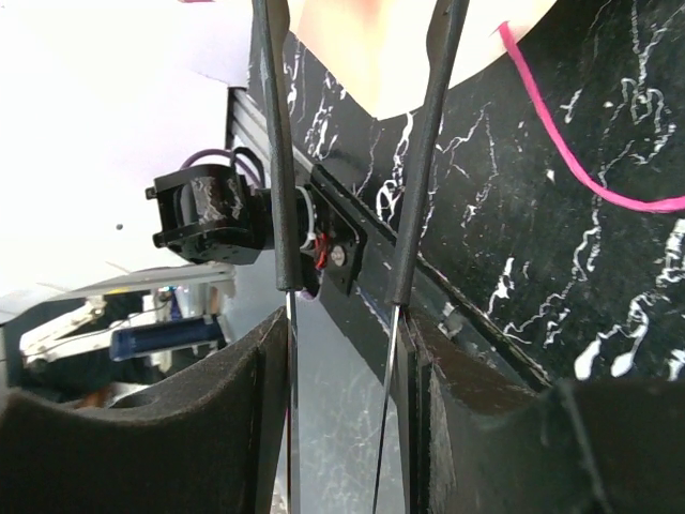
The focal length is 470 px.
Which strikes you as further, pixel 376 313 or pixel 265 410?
pixel 376 313

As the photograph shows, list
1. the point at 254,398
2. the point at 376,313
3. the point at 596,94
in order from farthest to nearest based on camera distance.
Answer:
the point at 376,313, the point at 596,94, the point at 254,398

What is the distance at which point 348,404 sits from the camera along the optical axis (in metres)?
0.47

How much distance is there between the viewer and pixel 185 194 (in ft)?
1.33

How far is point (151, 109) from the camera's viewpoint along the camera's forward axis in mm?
664

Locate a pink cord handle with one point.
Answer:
(665, 203)

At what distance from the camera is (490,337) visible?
285 millimetres

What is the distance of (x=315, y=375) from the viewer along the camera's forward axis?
0.54m

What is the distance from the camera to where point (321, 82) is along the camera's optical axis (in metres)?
0.45

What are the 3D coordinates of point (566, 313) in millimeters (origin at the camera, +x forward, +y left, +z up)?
(233, -116, -29)

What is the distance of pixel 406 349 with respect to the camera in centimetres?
12.3

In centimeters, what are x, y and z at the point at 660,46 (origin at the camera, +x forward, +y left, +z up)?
(18.3, -13.1, 8.7)

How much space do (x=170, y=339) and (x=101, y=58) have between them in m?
0.49

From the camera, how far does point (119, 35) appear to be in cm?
59.4

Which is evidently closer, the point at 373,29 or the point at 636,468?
the point at 636,468

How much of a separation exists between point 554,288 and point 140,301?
124.8 cm

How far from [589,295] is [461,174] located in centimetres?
11.1

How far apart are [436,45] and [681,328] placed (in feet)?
0.51
